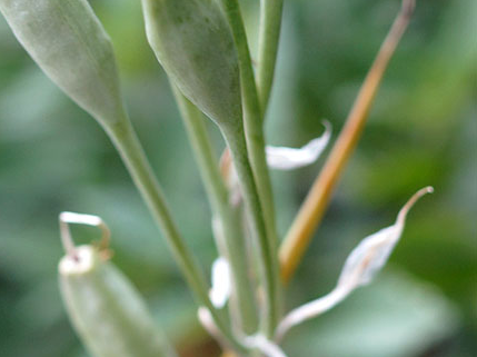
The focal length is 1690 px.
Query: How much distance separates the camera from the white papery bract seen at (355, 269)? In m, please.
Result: 0.153 metres
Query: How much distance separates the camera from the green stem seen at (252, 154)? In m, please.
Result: 0.145 metres
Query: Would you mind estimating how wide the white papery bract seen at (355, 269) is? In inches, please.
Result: 0.1 inches
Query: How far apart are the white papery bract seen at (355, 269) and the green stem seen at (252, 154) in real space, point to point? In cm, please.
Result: 1.7 centimetres
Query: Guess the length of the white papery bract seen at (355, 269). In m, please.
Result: 0.019 metres
